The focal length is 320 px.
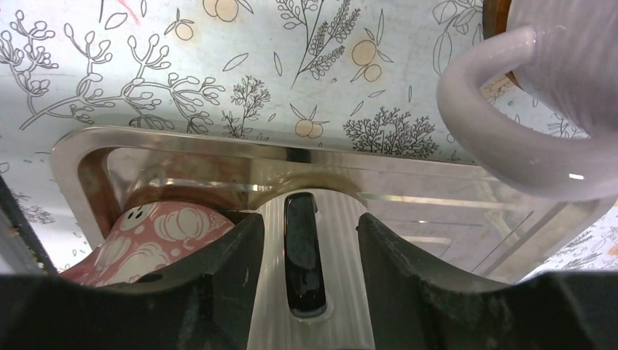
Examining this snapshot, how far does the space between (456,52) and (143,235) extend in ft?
0.59

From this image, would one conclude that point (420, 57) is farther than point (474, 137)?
Yes

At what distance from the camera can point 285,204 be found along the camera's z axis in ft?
0.47

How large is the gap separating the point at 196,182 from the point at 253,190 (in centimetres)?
3.3

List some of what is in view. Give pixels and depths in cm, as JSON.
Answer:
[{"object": "white-cream ribbed cup", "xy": [339, 241], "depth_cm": 15.3}]

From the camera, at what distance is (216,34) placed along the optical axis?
0.13m

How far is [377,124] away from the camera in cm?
16.8

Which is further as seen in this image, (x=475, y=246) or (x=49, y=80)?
(x=475, y=246)

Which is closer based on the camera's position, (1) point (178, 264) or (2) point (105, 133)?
(1) point (178, 264)

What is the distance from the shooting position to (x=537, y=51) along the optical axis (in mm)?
104

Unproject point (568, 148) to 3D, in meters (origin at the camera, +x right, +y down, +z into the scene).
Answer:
(0.061, -0.007, 0.074)

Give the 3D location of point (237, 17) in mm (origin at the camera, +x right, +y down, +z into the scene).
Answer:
(-30, -65, 126)

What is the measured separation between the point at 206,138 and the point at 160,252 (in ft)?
0.21

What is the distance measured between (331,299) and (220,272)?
61 millimetres

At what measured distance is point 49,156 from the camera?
16.6cm

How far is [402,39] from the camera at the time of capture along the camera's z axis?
0.449 ft

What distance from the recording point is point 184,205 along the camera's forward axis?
0.604 ft

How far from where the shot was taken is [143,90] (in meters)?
0.14
